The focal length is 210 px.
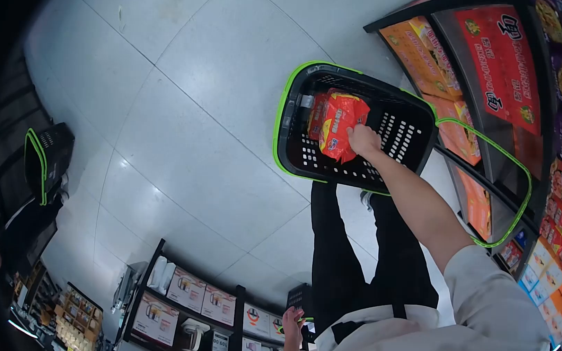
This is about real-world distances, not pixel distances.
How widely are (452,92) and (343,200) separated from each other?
1.083 metres

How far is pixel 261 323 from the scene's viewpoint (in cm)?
162.7

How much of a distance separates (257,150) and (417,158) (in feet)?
2.544

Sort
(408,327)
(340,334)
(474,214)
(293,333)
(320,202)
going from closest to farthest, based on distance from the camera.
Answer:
(408,327)
(340,334)
(293,333)
(320,202)
(474,214)

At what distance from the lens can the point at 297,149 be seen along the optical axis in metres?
0.818

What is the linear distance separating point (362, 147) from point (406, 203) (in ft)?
0.653

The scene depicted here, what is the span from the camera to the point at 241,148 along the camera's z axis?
1.124 m

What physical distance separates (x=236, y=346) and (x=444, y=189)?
197.1 cm

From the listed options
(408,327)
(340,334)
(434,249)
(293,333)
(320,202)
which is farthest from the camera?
(320,202)

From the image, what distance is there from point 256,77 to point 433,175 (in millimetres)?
1207

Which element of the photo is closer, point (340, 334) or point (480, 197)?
point (340, 334)

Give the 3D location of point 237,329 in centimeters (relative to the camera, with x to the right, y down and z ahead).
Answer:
(-40.8, 124.7, 139.3)

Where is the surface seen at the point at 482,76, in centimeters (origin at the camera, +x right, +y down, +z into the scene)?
(58.8, -33.5, 36.9)

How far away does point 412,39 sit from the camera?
523 millimetres

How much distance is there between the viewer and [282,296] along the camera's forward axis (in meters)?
1.978

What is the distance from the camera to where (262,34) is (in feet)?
2.806

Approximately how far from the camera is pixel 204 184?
1226mm

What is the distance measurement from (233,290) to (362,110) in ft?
6.108

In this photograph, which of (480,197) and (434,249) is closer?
(434,249)

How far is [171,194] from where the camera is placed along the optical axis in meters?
1.283

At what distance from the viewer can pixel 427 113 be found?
559 mm

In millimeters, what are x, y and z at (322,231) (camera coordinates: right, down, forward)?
(142, 189, 695)

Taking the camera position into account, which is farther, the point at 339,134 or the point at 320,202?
the point at 320,202
